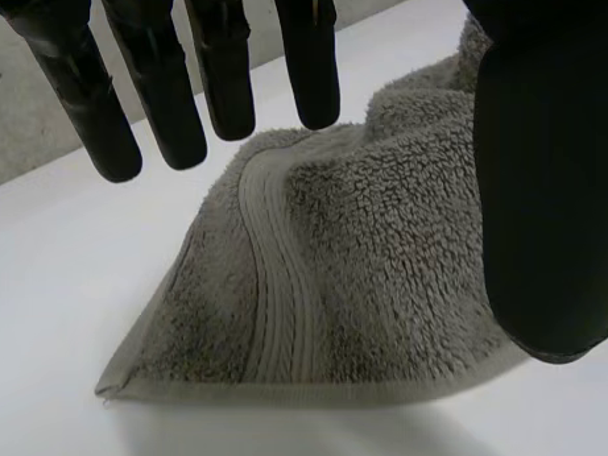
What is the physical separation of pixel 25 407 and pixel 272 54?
544mm

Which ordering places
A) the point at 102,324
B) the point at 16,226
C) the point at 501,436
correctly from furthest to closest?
the point at 16,226 > the point at 102,324 > the point at 501,436

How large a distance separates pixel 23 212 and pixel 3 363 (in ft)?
0.747

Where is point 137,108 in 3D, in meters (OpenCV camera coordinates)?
(-0.197, -0.141, 0.622)

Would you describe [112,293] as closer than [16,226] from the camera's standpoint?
Yes

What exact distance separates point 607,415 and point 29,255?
0.384 metres

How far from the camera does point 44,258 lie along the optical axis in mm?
381

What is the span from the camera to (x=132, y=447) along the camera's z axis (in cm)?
22.2

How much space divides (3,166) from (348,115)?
0.386 meters

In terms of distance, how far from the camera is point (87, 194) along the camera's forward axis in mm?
470

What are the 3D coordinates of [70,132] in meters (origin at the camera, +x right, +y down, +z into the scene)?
(-0.266, -0.109, 0.598)

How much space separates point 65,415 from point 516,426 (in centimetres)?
20.3

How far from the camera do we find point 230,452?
0.694ft

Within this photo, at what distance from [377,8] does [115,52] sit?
364 mm

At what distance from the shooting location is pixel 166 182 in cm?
44.8

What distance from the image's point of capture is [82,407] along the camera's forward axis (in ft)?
0.805

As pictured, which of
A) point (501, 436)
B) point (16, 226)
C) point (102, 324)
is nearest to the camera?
point (501, 436)

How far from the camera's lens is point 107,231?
0.396 m

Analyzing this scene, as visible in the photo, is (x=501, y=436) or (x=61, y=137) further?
(x=61, y=137)

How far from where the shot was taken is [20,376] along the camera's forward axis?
0.274 metres

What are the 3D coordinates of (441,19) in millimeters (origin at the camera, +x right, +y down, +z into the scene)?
(165, -250, 630)

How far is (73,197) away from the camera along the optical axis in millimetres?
476
